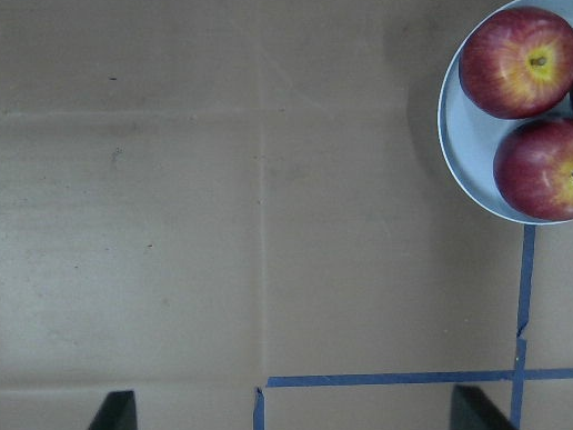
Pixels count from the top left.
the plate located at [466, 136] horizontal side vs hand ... right
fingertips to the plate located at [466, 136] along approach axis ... 27 cm
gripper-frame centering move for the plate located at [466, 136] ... 16 cm right and 10 cm up
